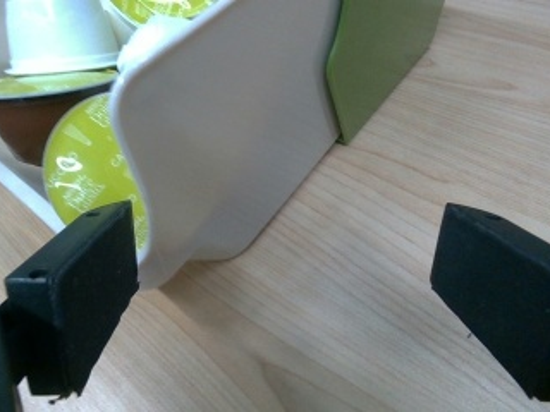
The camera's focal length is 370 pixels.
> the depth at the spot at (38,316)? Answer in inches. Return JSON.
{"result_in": 2.3}
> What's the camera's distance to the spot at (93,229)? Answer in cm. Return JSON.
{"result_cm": 7.2}
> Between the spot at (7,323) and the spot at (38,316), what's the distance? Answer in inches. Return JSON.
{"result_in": 0.2}
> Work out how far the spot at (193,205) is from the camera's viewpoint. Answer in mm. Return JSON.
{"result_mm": 119}
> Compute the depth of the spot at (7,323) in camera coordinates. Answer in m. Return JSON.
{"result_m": 0.059}
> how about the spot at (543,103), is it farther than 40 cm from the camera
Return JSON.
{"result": false}
